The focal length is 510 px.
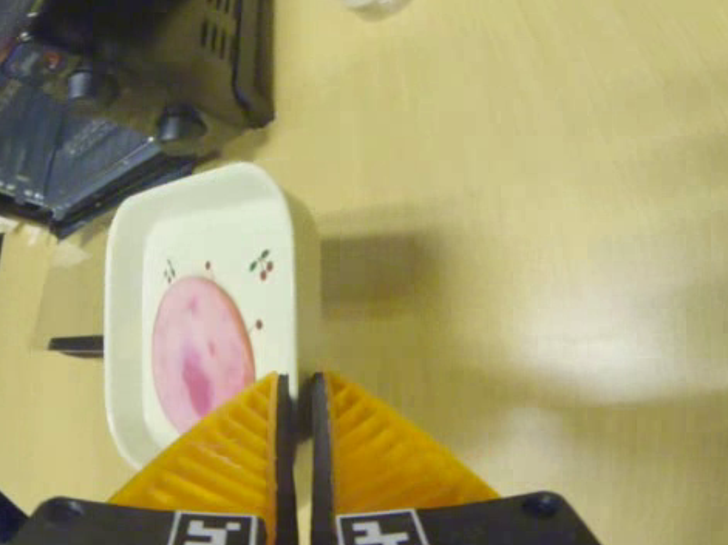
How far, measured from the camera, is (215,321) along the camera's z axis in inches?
7.34

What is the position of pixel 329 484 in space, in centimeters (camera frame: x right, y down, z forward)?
(-0.5, 5.1, 9.7)

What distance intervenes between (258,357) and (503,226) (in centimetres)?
13.7

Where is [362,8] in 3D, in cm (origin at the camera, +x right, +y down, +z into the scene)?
(0.4, -20.3, 29.7)

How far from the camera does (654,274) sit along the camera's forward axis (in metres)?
0.190

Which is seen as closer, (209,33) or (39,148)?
(209,33)

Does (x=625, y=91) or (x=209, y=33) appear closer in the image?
(x=625, y=91)

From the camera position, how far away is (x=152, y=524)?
68mm

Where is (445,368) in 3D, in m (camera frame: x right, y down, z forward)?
(0.041, 0.055, 0.242)

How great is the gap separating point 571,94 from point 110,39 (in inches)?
10.72

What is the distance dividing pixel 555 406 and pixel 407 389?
0.256 feet

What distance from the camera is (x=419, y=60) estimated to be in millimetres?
286

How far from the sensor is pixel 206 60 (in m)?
0.308

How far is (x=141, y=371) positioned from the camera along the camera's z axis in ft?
0.721

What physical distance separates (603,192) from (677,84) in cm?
7.3

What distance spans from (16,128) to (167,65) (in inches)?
13.01

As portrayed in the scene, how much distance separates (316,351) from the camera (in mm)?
156

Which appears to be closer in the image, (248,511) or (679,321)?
(248,511)

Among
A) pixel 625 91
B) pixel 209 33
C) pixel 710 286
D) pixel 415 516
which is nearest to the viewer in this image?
pixel 415 516

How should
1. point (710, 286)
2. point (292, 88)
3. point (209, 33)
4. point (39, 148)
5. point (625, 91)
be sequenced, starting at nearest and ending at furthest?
point (710, 286)
point (625, 91)
point (209, 33)
point (292, 88)
point (39, 148)

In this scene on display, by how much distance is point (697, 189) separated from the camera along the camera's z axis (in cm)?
18.1

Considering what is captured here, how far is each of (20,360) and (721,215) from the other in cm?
81.6

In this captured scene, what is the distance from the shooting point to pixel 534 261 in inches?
8.89
